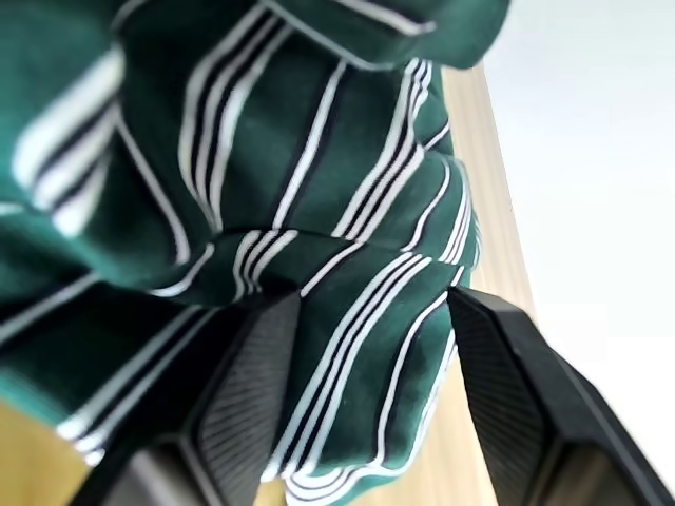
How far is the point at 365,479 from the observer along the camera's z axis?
0.365 ft

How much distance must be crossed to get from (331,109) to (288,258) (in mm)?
44

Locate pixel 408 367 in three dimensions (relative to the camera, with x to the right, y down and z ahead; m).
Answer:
(0.026, 0.038, 0.125)

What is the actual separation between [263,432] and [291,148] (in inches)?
2.83

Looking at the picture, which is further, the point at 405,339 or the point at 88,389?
the point at 405,339

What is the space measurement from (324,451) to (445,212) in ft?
0.319

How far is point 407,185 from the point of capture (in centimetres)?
11.1

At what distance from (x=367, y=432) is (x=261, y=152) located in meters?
0.094

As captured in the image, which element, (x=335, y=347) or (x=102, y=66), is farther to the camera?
(x=335, y=347)

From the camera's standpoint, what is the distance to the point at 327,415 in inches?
3.98

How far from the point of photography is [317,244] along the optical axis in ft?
0.333

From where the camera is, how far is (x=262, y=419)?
7.3cm

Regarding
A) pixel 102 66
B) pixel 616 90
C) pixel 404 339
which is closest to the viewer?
pixel 102 66

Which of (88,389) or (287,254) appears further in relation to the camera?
(287,254)

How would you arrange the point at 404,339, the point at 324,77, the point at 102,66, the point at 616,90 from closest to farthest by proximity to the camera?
1. the point at 102,66
2. the point at 324,77
3. the point at 404,339
4. the point at 616,90

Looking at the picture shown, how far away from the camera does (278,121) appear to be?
0.274ft

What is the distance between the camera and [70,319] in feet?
0.208

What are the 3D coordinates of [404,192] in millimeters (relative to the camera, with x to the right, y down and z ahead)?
(22, -27, 112)

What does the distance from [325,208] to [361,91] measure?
35 mm

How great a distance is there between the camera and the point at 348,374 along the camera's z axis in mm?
109

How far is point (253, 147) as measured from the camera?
0.082 meters

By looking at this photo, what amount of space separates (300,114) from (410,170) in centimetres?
4.3

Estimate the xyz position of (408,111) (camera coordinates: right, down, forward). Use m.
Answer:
(0.022, -0.052, 0.105)
